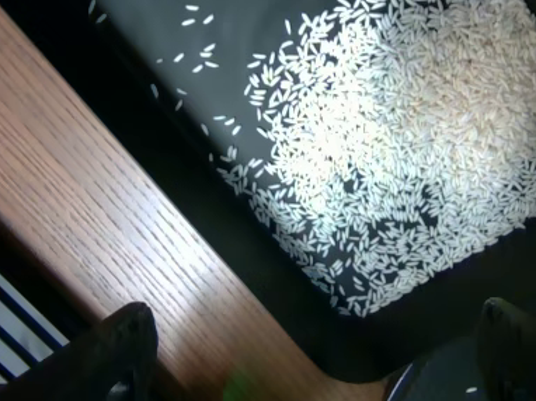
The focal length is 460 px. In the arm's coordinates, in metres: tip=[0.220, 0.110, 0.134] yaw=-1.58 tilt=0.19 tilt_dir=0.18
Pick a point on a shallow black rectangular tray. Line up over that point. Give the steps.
Shallow black rectangular tray: at (358, 347)
Spot straight below the gripper: (323, 155)
Offset right in the picture ≈ 0.021 m
Offset up in the picture ≈ -0.104 m
Picture right, in the arm's axes = (cos(yaw), sin(yaw)) = (cos(-1.58), sin(-1.58)) = (-0.009, -1.000)
Picture up, in the arm's axes = (-sin(yaw), cos(yaw)) = (1.000, -0.009)
Move = offset right × picture right + offset up × picture up = 0.021 × (-0.009, -1.000) + (-0.104) × (1.000, -0.009) = (-0.104, -0.020) m
New position = tip + move = (0.220, 0.110) + (-0.104, -0.020) = (0.116, 0.090) m
Distance to move = √((-0.104)² + (-0.020)²) = 0.106 m
Lined up to begin with (within 0.02 m)? 0.106 ≥ 0.02, so no
